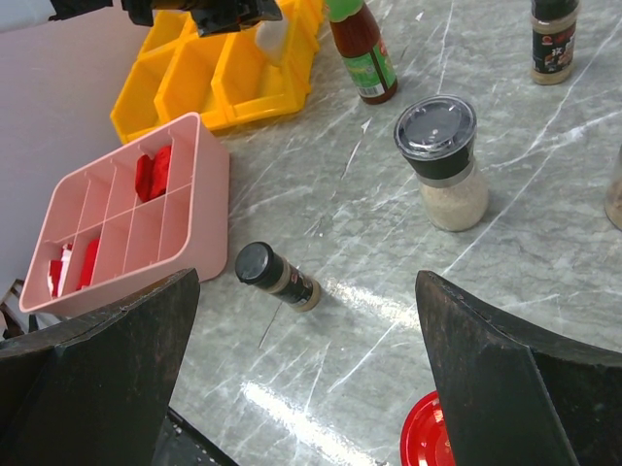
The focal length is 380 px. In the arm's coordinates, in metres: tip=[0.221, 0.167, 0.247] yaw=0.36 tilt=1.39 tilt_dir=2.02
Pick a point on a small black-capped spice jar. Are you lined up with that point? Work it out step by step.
Small black-capped spice jar: at (262, 269)
Spot straight below the gripper: (435, 366)
Error right in the image ≈ -0.117 m
Error up in the image ≈ 0.075 m
Image right, in the arm's axes = (cos(yaw), sin(yaw)) = (cos(0.36), sin(0.36)) = (0.936, 0.352)
Image up, in the arm's axes = (-sin(yaw), cos(yaw)) = (-0.352, 0.936)
Move = error right · image right + error up · image up = -0.117 · (0.936, 0.352) + 0.075 · (-0.352, 0.936) = (-0.136, 0.029) m
Target = tip + move = (0.221, 0.167) + (-0.136, 0.029) = (0.085, 0.196) m
Distance to move = √((-0.136)² + 0.029²) = 0.139 m
Lined up (within 0.02 m)? 0.139 ≥ 0.02, so no
